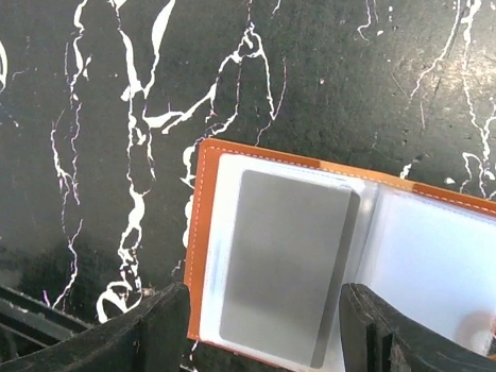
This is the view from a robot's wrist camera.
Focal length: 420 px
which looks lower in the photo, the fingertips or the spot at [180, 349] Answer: The spot at [180, 349]
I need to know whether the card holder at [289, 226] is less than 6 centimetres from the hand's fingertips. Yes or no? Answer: Yes
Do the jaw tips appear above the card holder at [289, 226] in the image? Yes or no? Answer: No
